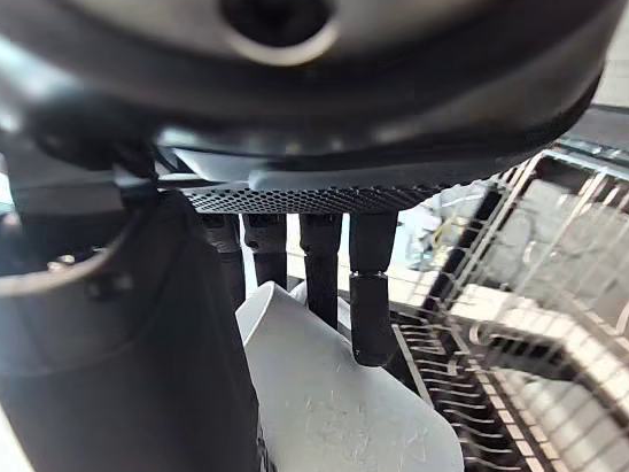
(1) depth from camera for the surface at [220, 233]
Report lengths in cm.
Solution: About 13.3 centimetres
(2) What's the camera depth reading for the surface at [111, 445] in cm?
Solution: About 4.4 centimetres
(3) Between the surface at [284, 426] and the surface at [362, 362], which is nearer the lens?
Solution: The surface at [284, 426]
(4) The surface at [123, 151]: less than 12 centimetres from camera? Write 1 for yes and 0 for no.
Solution: 1
(5) What is the distance between the camera and the surface at [378, 349] in cm?
Solution: About 12.4 centimetres
(6) Tell me how far into the scene the surface at [326, 424] sits, measured from the camera. Report lengths in cm.
Solution: About 11.0 centimetres
